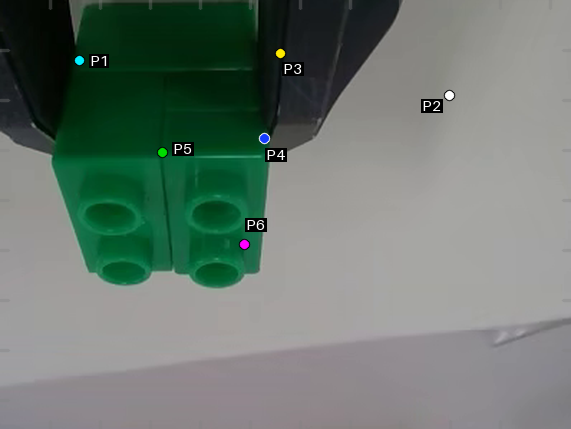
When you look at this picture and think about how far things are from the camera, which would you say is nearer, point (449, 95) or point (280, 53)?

point (280, 53)

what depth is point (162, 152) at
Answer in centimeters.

7.7

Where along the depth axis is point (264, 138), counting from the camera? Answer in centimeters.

8.1

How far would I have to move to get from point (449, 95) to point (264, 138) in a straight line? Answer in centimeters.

5.9

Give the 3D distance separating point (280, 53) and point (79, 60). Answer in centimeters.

3.7

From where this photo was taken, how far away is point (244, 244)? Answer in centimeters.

9.7

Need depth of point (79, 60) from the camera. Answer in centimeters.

8.6

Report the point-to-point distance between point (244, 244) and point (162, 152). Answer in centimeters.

2.6

